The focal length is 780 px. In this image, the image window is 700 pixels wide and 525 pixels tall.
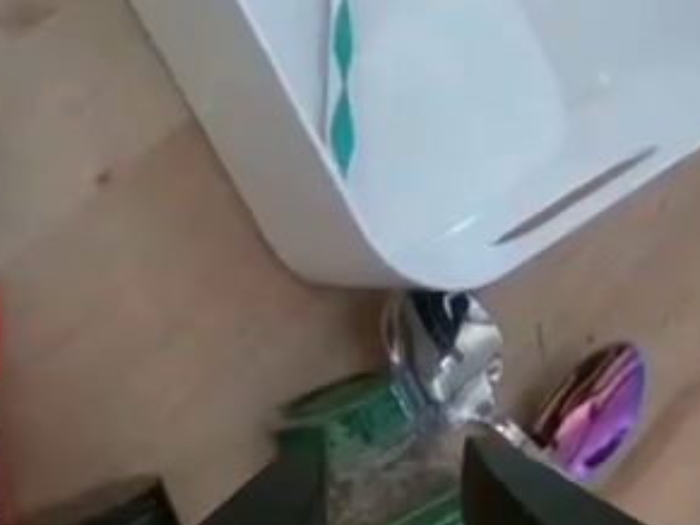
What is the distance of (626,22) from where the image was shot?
25.1cm

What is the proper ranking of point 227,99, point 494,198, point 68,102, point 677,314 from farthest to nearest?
point 677,314 > point 494,198 > point 68,102 > point 227,99

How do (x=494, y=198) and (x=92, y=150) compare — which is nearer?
(x=92, y=150)

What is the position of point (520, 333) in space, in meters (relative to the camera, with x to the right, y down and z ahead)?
(0.059, 0.025, 0.272)

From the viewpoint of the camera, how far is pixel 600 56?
0.265 metres

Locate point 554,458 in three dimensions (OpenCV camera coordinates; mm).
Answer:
(67, 65, 256)

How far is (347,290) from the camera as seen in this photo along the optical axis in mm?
249

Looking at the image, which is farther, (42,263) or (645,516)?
(645,516)

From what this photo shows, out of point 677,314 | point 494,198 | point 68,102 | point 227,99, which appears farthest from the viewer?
point 677,314

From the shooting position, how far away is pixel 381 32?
0.264 m

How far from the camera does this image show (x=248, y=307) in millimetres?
237

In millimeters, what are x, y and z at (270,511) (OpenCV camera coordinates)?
(-8, 26, 78)

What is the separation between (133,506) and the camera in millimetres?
184

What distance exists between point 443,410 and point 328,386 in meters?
0.036

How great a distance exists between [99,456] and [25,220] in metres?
0.070

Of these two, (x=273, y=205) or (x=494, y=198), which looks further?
(x=494, y=198)

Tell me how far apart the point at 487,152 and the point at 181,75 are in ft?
0.350

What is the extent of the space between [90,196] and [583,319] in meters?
0.173

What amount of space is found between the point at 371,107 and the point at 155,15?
0.074 m

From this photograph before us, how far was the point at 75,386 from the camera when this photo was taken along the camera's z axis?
0.216 meters

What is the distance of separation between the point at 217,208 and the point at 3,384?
0.262 ft

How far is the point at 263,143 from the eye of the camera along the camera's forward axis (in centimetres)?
19.4

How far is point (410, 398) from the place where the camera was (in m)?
0.217
